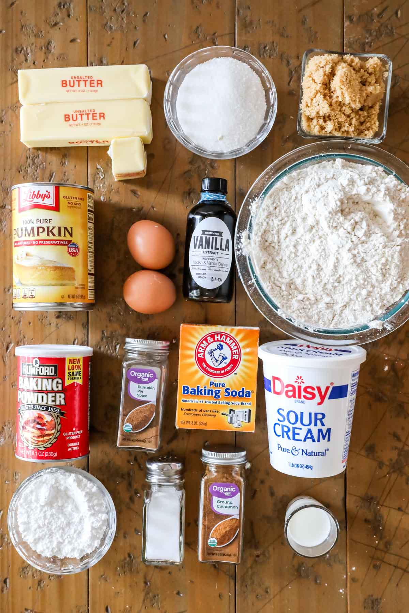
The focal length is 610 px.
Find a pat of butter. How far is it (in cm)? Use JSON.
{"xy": [85, 83], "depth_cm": 57.5}
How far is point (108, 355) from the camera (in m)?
0.598
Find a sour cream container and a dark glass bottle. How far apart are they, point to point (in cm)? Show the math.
Sour cream container: pixel (309, 405), depth ≈ 51.9 cm
Dark glass bottle: pixel (210, 246), depth ≈ 55.0 cm
Gap across the image ≈ 16.1 cm
Depth gap = 55.0 − 51.9 = 3.1 cm
Distance = √(gap across the image² + depth gap²) = √(16.1² + 3.1²) = 16.4 cm
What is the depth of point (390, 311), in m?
0.547
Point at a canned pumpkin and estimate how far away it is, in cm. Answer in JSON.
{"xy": [52, 246], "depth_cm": 53.8}
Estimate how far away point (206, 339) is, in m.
0.571
